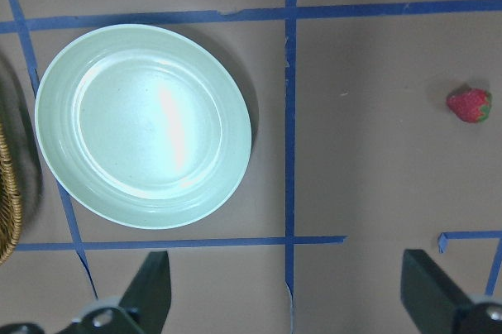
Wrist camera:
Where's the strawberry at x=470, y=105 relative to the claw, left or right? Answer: I'd say right.
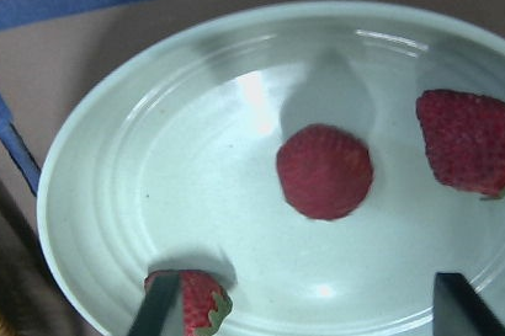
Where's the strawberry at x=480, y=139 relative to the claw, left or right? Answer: I'd say right.
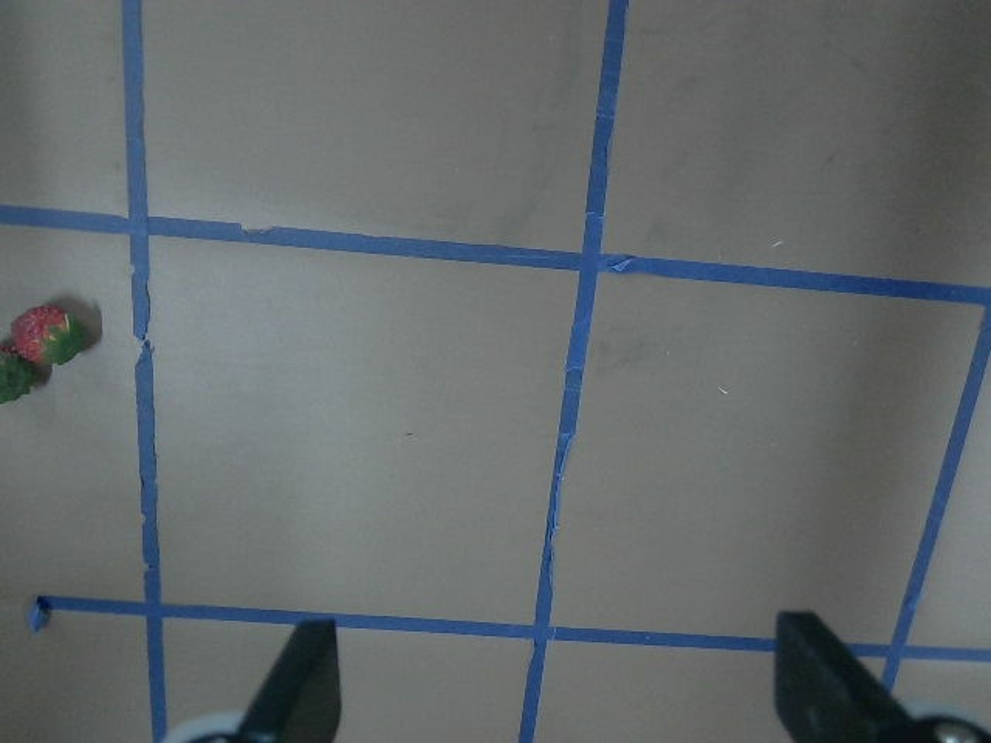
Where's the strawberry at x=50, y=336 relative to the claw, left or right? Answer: I'd say left.
